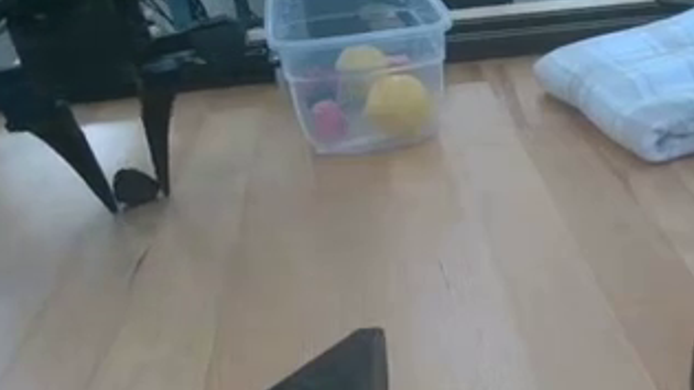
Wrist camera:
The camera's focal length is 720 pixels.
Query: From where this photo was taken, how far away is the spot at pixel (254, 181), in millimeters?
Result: ~501 millimeters
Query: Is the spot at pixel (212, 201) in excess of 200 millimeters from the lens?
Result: yes
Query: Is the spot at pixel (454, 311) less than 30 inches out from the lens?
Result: yes
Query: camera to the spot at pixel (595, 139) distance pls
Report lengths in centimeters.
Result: ~48.3 centimeters
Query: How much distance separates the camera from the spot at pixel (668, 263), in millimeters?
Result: ~343 millimeters
